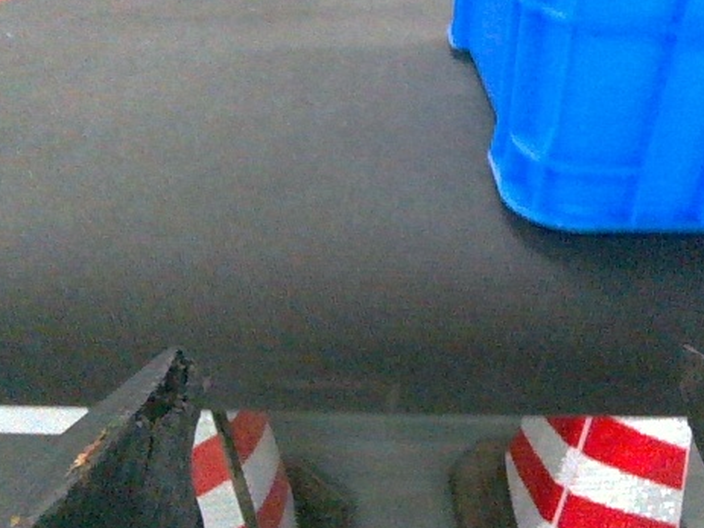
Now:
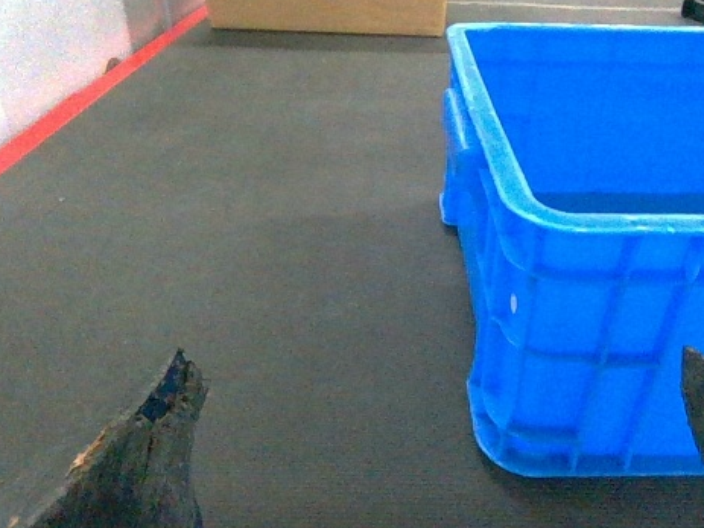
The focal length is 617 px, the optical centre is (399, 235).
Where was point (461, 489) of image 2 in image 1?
[485, 250]
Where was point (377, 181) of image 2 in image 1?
[375, 28]
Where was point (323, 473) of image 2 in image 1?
[304, 236]
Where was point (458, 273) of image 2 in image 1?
[470, 87]
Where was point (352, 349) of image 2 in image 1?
[344, 138]
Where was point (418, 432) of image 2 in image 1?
[428, 202]
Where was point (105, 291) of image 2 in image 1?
[48, 95]
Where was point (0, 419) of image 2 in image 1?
out of view
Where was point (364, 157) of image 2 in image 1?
[360, 14]
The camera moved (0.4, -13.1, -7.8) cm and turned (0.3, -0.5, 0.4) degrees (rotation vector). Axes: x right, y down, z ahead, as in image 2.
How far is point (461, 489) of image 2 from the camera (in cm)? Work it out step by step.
Match in image 1: (485, 250)
Lens distortion: small
Corrected for the turn = (485, 250) rotated by (-0.3, 0.5, -0.4) degrees = (491, 253)
Shift in y = 253 - 489 = -236 px
Pixels from centre = 253 - 235 = 18 px
Depth = (focal length * move down - pixels from centre * move ahead) / shift = (617 * (-13.1) - 18 * (-7.8)) / (-236) = (-8082.7 - (-140.4)) / (-236) = -7942.3 / (-236) = 33.7 cm
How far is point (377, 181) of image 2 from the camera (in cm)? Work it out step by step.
Match in image 1: (375, 28)
Lens distortion: small
Corrected for the turn = (375, 28) rotated by (-0.3, 0.5, -0.4) degrees = (379, 32)
Shift in y = 32 - 181 = -149 px
Pixels from centre = 32 - 235 = -203 px
Depth = (focal length * move down - pixels from centre * move ahead) / shift = (617 * (-13.1) - (-203) * (-7.8)) / (-149) = (-8082.7 - 1583.4) / (-149) = -9666.1 / (-149) = 64.9 cm
